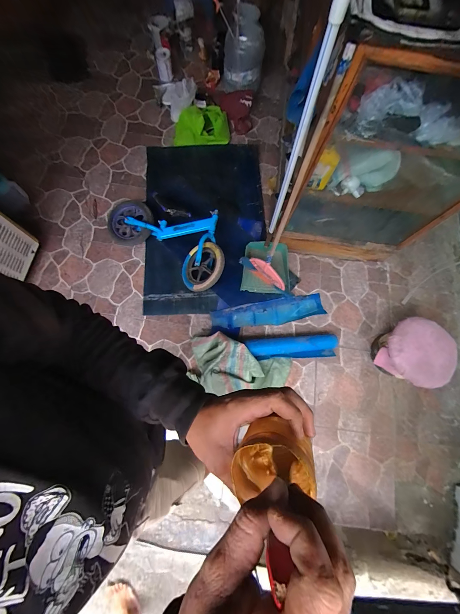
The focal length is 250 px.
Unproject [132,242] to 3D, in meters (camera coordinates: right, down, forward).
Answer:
(-0.574, -0.381, 1.454)

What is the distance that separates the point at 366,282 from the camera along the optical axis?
1.491m

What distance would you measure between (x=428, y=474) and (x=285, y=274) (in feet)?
4.096

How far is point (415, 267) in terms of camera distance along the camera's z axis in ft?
5.101

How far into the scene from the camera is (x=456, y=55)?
55.2cm

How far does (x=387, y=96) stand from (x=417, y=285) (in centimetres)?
117.3

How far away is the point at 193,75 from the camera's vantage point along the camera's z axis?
2066mm

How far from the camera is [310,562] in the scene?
0.368ft

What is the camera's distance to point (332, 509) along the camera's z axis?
1.179m

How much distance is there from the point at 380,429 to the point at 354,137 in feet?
4.351

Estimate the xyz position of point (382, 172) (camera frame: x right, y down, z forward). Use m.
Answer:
(0.595, -0.524, 0.959)

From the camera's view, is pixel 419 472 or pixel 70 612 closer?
pixel 70 612

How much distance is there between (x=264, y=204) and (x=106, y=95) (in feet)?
4.273

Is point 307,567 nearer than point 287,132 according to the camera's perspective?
Yes

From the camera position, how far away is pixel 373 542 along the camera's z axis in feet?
4.073

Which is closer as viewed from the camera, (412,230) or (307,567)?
(307,567)

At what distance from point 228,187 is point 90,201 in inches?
34.20

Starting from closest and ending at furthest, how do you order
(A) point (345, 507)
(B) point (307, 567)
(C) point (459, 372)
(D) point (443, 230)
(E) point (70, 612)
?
(B) point (307, 567) → (E) point (70, 612) → (A) point (345, 507) → (C) point (459, 372) → (D) point (443, 230)

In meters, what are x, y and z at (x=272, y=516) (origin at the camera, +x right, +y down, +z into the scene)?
(0.024, 0.115, 0.135)

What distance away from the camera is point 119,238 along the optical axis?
1.462 meters

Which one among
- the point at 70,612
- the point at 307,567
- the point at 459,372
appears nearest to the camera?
the point at 307,567

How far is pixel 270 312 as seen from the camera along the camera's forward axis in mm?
1379

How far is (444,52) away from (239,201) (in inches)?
41.83
